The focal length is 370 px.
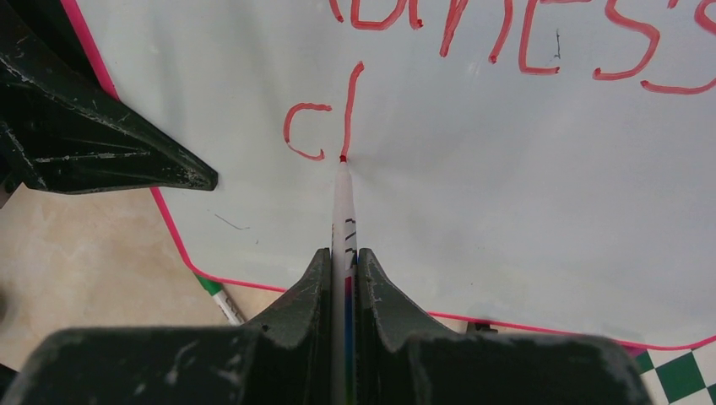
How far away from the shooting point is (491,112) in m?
0.153

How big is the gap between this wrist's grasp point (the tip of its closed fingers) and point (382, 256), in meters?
0.099

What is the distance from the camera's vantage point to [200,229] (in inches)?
9.58

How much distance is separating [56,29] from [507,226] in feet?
0.763

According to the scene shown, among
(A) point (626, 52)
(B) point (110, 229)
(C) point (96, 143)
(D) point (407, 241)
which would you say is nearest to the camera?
(A) point (626, 52)

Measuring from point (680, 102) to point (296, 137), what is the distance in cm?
15.9

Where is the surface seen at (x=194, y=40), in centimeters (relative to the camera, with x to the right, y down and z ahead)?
(-6.4, -6.5, 14.2)

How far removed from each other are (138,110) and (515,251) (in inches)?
8.68

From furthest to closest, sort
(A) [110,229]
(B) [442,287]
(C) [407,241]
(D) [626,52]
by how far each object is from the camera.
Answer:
(A) [110,229], (B) [442,287], (C) [407,241], (D) [626,52]

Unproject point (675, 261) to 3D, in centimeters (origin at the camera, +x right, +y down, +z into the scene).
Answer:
(18.9, 3.3, 21.4)

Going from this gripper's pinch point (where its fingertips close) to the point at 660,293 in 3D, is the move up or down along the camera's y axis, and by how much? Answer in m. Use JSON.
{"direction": "down", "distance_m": 0.039}

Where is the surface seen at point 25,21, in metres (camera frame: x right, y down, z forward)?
(-0.133, -0.073, 0.145)

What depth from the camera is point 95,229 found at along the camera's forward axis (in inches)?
12.39

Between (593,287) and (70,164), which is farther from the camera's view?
(593,287)

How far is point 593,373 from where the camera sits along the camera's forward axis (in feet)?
0.107

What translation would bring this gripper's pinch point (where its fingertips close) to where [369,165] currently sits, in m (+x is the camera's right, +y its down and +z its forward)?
(0.009, -0.040, 0.035)

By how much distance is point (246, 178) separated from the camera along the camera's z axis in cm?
20.0

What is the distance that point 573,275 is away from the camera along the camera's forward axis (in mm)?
237

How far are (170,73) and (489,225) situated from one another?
7.02 inches

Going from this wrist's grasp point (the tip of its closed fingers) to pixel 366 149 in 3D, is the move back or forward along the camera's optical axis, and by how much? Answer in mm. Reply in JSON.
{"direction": "forward", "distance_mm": 27}

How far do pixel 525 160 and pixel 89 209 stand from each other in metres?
0.344

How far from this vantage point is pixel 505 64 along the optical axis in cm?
13.7

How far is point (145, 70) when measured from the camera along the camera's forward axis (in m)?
0.155

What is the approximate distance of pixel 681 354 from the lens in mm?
330

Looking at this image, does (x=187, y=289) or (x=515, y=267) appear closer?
(x=515, y=267)

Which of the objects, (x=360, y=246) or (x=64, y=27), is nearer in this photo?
(x=64, y=27)

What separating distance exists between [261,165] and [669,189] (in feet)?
0.662
